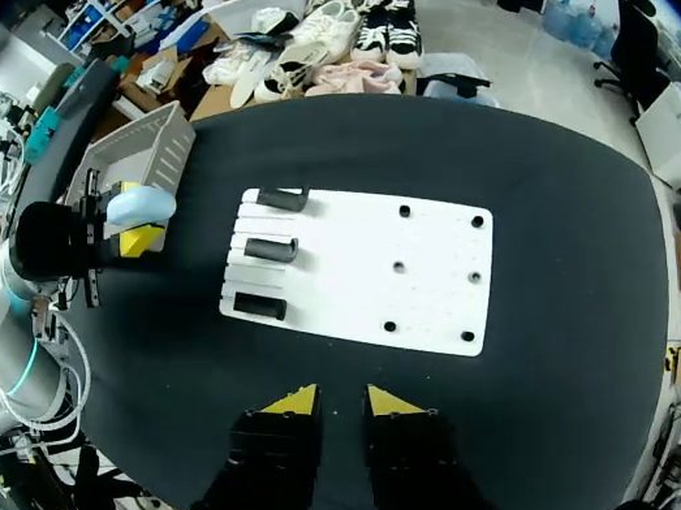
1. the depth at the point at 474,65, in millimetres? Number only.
1176
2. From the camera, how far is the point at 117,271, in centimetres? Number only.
37.4
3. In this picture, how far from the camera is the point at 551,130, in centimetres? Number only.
28.7
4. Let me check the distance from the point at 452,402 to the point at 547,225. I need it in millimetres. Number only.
235
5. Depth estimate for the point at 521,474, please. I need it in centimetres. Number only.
19.7
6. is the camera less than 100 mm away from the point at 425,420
yes
